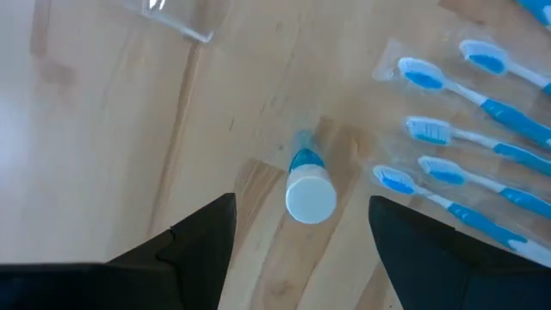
Query: If you subtract the horizontal image position of the small bottle at 311,195 from that of the blue toothbrush at 394,179, measured from the left edge, is the result positive?
Result: Yes
Query: Turned a quarter turn clockwise, would the small bottle at 311,195 sit above the blue toothbrush at 394,179 in the picture?
Result: Yes
